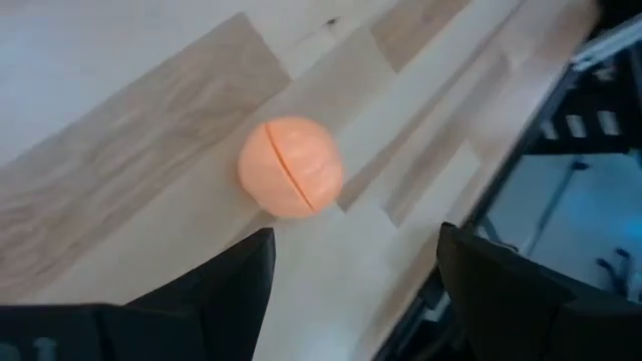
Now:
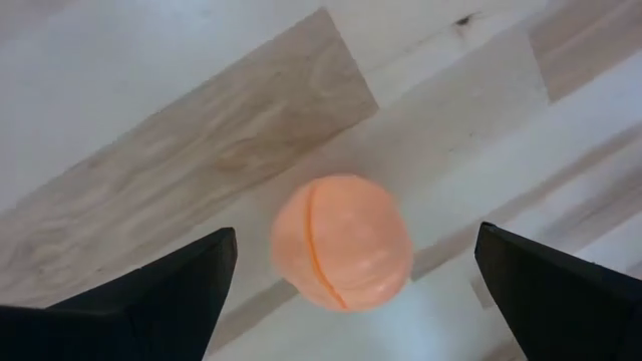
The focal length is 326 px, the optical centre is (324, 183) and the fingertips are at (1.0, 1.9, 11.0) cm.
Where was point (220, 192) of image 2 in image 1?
[183, 153]
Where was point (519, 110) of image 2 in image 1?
[377, 78]
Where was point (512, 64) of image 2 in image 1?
[366, 49]
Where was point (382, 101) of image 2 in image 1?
[293, 75]
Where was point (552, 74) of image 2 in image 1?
[390, 54]
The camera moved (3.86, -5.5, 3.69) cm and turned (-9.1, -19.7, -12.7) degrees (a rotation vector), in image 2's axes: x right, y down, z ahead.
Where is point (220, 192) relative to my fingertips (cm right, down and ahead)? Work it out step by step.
Match in image 1: (183, 153)
Lens distortion: small
With the camera's turn undone = (183, 153) rotated by (9.1, 19.7, 12.7) degrees = (315, 87)
Shift in y = 87 - 192 = -105 px
Pixels from centre = 87 - 183 = -96 px
Depth = (focal length · move down - pixels from centre · move ahead) / shift = (326 · (-5.5) - (-96) · 3.69) / (-105) = (-1793 - (-354.24)) / (-105) = -1438.76 / (-105) = 13.7 cm
Right of the camera = (x - centre x) · depth / focal length = (220 - 324) · 13.7 / 326 = -4.4 cm
Down from the camera = (y - centre y) · depth / focal length = (192 - 183) · 13.7 / 326 = 0.4 cm
Offset = (right, down, depth) - fingertips = (-4.4, 0.4, 13.7) - (1.0, 1.9, 11.0) = (-5.4, -1.5, 2.7) cm
Between the fingers? no
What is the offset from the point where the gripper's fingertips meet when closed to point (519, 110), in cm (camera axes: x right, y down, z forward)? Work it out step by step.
Match in image 1: (377, 78)
Lens distortion: small
With the camera's turn undone = (377, 78) rotated by (9.1, 19.7, 12.7) degrees = (548, 28)
Shift in y = 28 - 110 = -82 px
Pixels from centre = 28 - 183 = -155 px
Depth = (focal length · move down - pixels from centre · move ahead) / shift = (326 · (-5.5) - (-155) · 3.69) / (-82) = (-1793 - (-571.95)) / (-82) = -1221.05 / (-82) = 14.9 cm
Right of the camera = (x - centre x) · depth / focal length = (519 - 324) · 14.9 / 326 = 8.9 cm
Down from the camera = (y - centre y) · depth / focal length = (110 - 183) · 14.9 / 326 = -3.3 cm
Offset = (right, down, depth) - fingertips = (8.9, -3.3, 14.9) - (1.0, 1.9, 11.0) = (7.9, -5.2, 3.9) cm
Between the fingers? no
